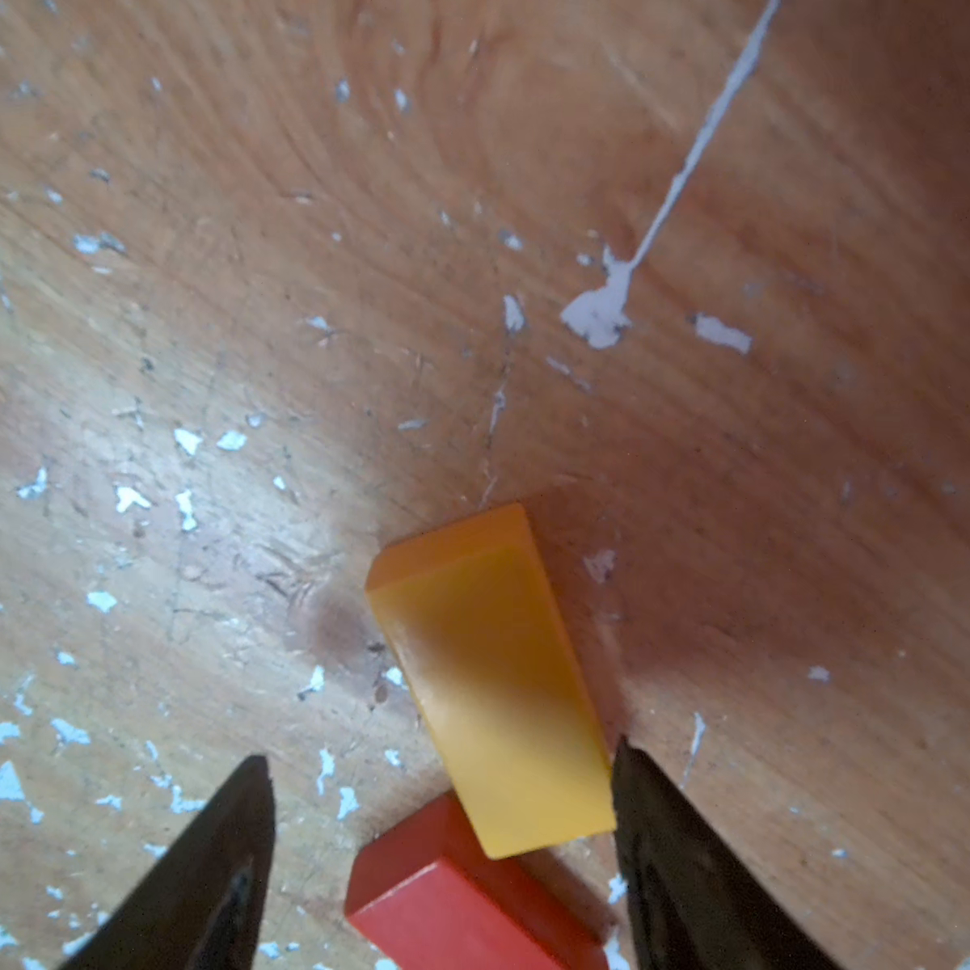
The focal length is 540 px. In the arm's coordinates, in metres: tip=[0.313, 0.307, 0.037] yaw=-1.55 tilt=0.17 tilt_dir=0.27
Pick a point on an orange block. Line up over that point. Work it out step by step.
Orange block: at (491, 680)
Spot straight below the gripper: (450, 757)
Offset right in the image ~ 0.007 m
Offset up in the image ~ 0.017 m
Image right, in the arm's axes = (cos(yaw), sin(yaw)) = (cos(-1.55), sin(-1.55)) = (0.021, -1.000)
Image up, in the arm's axes = (-sin(yaw), cos(yaw)) = (1.000, 0.021)
Move = offset right * image right + offset up * image up = 0.007 * (0.021, -1.000) + 0.017 * (1.000, 0.021) = (0.017, -0.007) m
Goal = tip + move = (0.313, 0.307) + (0.017, -0.007) = (0.330, 0.300) m
Length of the move = sqrt(0.017**2 + (-0.007)**2) = 0.018 m
Already lined up (within 0.02 m)? 0.018 < 0.02, so yes
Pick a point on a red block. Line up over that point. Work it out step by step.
Red block: at (441, 898)
Spot straight below the gripper: (450, 757)
Offset right in the image ~ -0.002 m
Offset up in the image ~ -0.034 m
Image right, in the arm's axes = (cos(yaw), sin(yaw)) = (cos(-1.55), sin(-1.55)) = (0.021, -1.000)
Image up, in the arm's axes = (-sin(yaw), cos(yaw)) = (1.000, 0.021)
Move = offset right * image right + offset up * image up = -0.002 * (0.021, -1.000) + (-0.034) * (1.000, 0.021) = (-0.034, 0.001) m
Goal = tip + move = (0.313, 0.307) + (-0.034, 0.001) = (0.279, 0.308) m
Length of the move = sqrt((-0.034)**2 + 0.001**2) = 0.034 m
Already lined up (within 0.02 m)? 0.034 >= 0.02, so no
